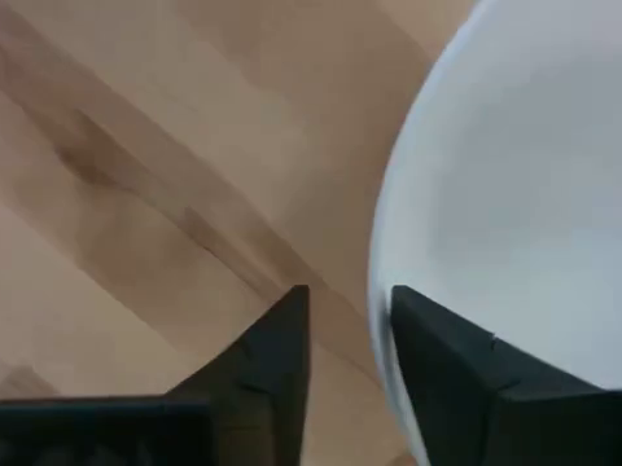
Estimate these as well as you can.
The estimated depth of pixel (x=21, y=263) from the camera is 6.0 inches.
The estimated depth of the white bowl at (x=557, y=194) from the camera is 5.2 inches.
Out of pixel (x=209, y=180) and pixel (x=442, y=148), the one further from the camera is pixel (x=209, y=180).
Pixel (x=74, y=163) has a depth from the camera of 5.7 inches.
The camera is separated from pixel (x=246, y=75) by 5.4 inches.
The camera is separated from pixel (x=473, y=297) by 5.4 inches.
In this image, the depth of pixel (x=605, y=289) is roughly 5.5 inches.
